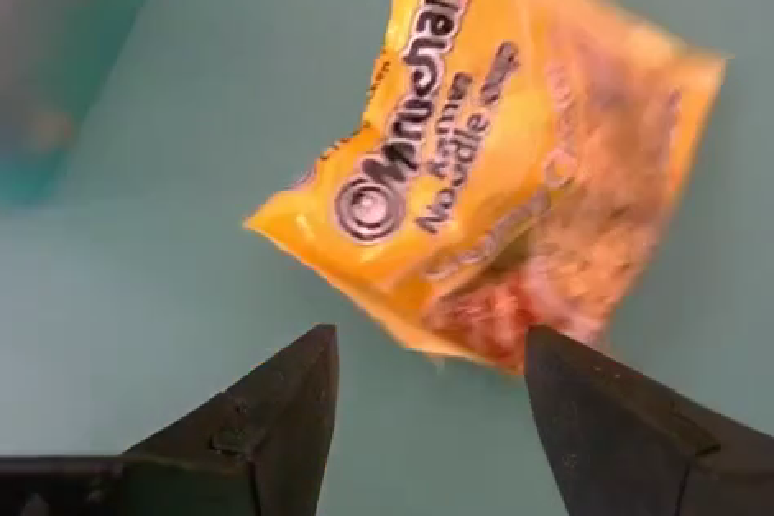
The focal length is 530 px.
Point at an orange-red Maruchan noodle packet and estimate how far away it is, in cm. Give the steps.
Location: (475, 216)
Endpoints: (370, 88), (651, 252)
Size in the image = √((651 − 370)² + (252 − 88)²) = 325 px
Physical size ≈ 9.3 cm
Distance from the camera = focal length × physical size ÷ size in the image = 530 × 9.3 ÷ 325 = 15.2 cm
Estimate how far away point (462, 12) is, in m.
0.150
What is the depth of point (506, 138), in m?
0.143
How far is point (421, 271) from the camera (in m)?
0.142
